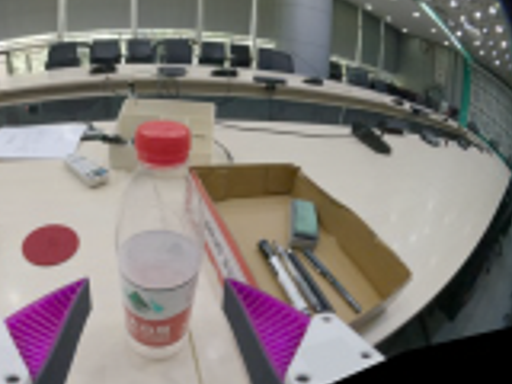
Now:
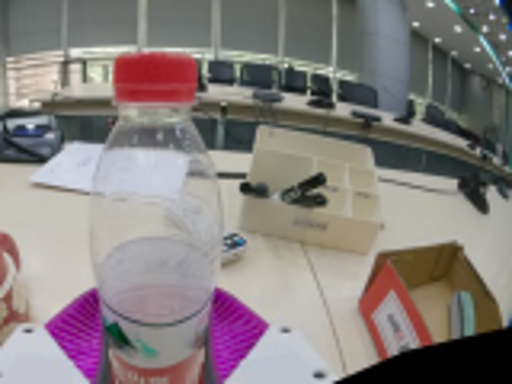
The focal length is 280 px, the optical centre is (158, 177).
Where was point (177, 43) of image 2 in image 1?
[96, 26]
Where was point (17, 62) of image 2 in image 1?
out of view
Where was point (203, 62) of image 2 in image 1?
[120, 42]
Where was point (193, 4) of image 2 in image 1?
out of view
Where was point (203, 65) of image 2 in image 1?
[121, 45]
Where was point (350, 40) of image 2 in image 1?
[270, 10]
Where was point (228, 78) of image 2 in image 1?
[146, 55]
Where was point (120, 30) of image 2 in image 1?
[41, 19]
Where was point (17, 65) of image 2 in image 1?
out of view
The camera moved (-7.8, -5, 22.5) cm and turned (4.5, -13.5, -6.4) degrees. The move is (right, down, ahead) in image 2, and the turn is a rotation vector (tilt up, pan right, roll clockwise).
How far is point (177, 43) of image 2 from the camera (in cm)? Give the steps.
In image 1: (96, 26)
Lens distortion: too large to triangulate
Estimated depth ≈ 456.8 cm
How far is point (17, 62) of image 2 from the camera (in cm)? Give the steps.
In image 1: out of view, so can't triangulate
Estimated depth ≈ 450.4 cm
